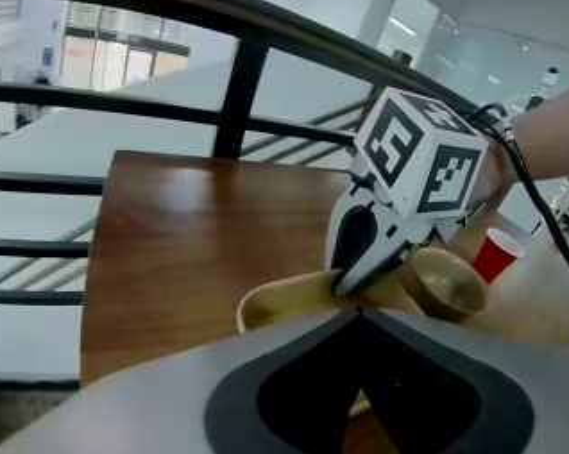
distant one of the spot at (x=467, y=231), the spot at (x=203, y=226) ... the spot at (x=467, y=231)
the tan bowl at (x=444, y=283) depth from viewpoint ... 36 cm
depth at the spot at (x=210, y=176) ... 45 cm
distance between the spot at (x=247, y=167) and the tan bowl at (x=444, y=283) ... 40 cm
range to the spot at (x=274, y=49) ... 46 cm
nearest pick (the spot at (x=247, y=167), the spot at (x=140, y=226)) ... the spot at (x=140, y=226)
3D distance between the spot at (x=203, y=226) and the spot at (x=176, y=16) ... 35 cm
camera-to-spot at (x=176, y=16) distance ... 37 cm
